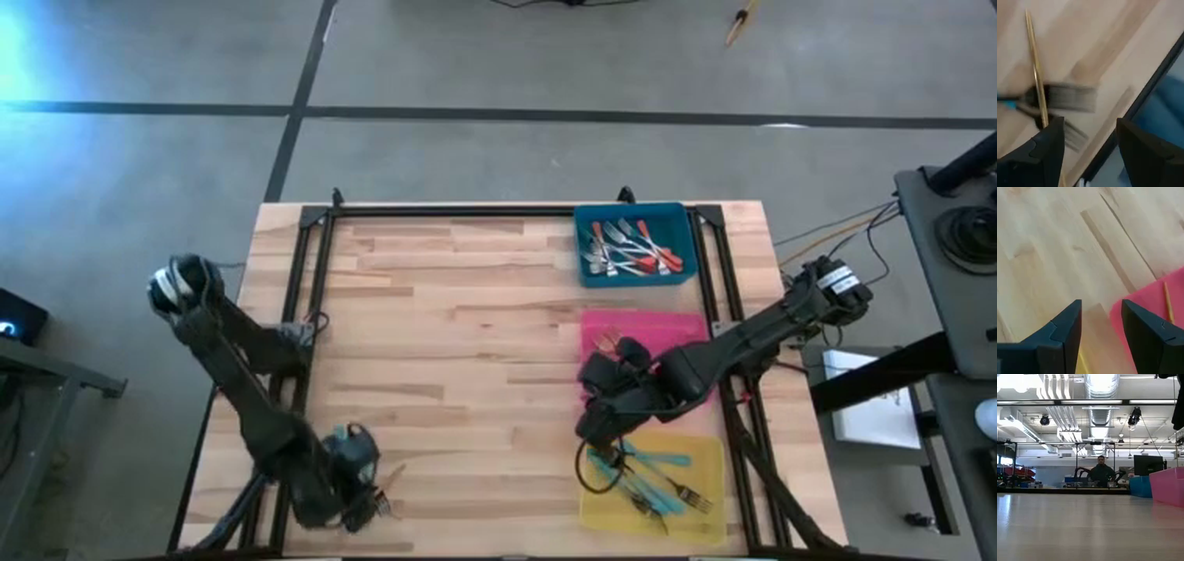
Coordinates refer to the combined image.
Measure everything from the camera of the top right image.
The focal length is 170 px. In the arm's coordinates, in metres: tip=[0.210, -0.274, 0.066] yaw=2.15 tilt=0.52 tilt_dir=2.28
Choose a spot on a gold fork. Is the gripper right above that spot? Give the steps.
Gold fork: at (1038, 81)
Spot straight below the gripper: (1052, 98)
Offset right in the picture ≈ -0.013 m
Offset up in the picture ≈ 0.018 m
Picture right, in the arm's axes = (cos(yaw), sin(yaw)) = (cos(2.15), sin(2.15)) = (-0.547, 0.837)
Picture up, in the arm's axes = (-sin(yaw), cos(yaw)) = (-0.837, -0.547)
Move = offset right × picture right + offset up × picture up = -0.013 × (-0.547, 0.837) + 0.018 × (-0.837, -0.547) = (-0.008, -0.021) m
Goal = tip + move = (0.210, -0.274) + (-0.008, -0.021) = (0.202, -0.295) m
Length of the move = √((-0.008)² + (-0.021)²) = 0.022 m
Lined up (within 0.02 m)? 0.022 ≥ 0.02, so no
